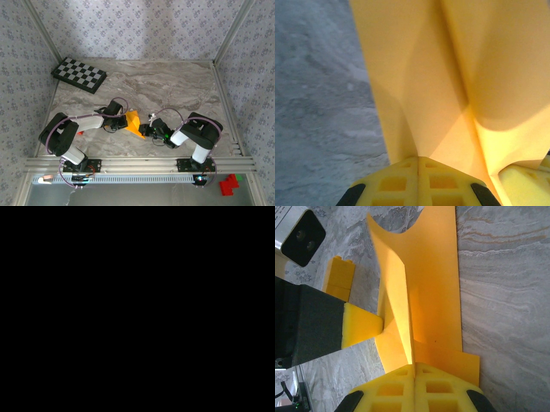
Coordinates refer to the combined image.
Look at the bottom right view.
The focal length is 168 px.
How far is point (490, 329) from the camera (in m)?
0.078
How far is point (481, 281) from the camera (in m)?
0.086
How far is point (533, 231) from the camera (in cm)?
7.1
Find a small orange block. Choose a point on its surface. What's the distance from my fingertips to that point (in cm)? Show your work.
Where the fingertips would meet: pixel (415, 372), depth ≈ 9.3 cm
Small orange block: pixel (339, 279), depth ≈ 23.4 cm
Ahead = object depth − fingertip depth = 23.4 − 9.3 = 14.1 cm
Right of the fingertips ≈ -10.4 cm
Down from the fingertips ≈ -7.8 cm
Straight-line distance = √(ahead² + right² + down²) = √(14.1² + (-10.4)² + (-7.8)²) = 19.2 cm
